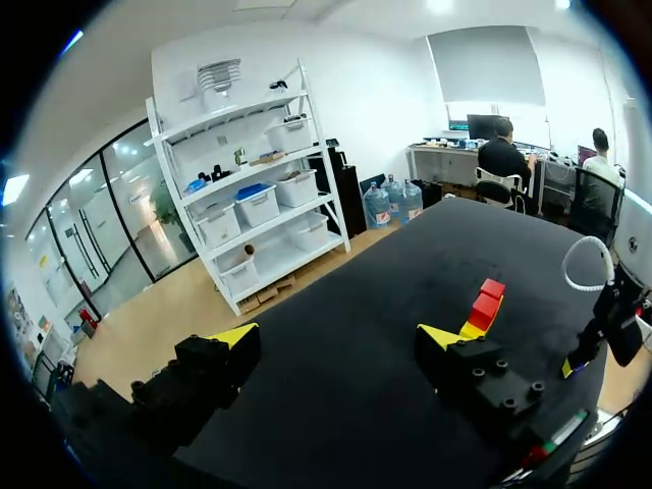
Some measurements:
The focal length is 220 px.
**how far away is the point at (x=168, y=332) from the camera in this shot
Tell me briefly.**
The camera is 1.41m from the point at (x=168, y=332).

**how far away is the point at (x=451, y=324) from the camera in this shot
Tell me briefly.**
The camera is 0.32m from the point at (x=451, y=324).

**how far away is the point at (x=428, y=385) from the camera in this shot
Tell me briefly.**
The camera is 0.24m from the point at (x=428, y=385).

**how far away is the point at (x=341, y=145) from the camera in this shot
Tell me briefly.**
The camera is 2.12m from the point at (x=341, y=145).

